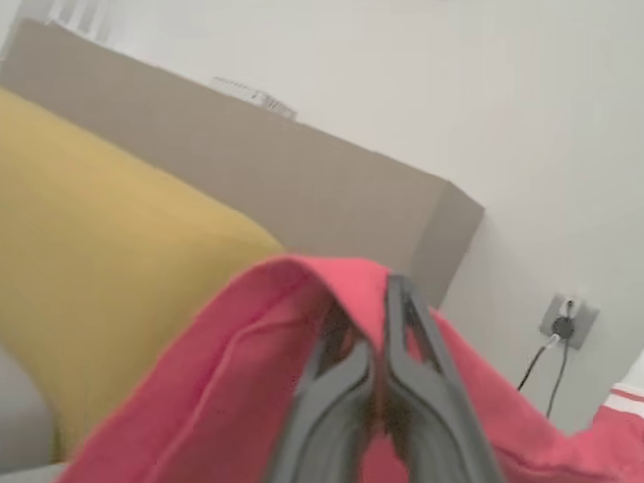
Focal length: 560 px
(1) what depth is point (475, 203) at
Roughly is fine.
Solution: 117 centimetres.
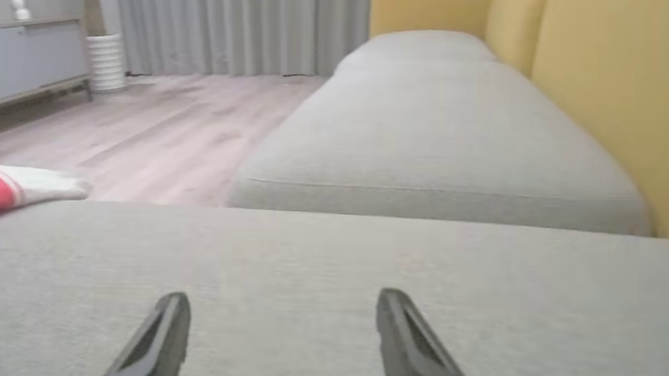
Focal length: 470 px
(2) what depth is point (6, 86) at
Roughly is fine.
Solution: 236 centimetres.
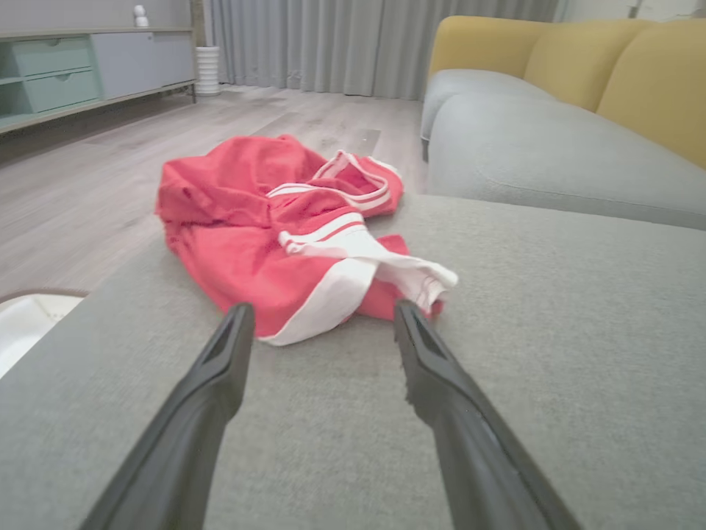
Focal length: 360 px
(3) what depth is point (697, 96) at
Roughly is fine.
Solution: 98 centimetres.
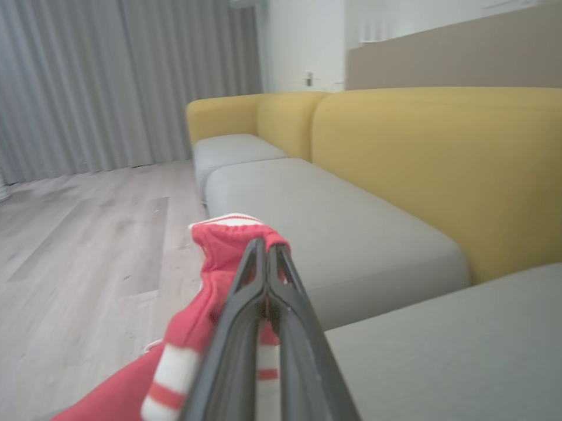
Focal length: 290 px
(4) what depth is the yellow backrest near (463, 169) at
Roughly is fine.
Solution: 74 centimetres.
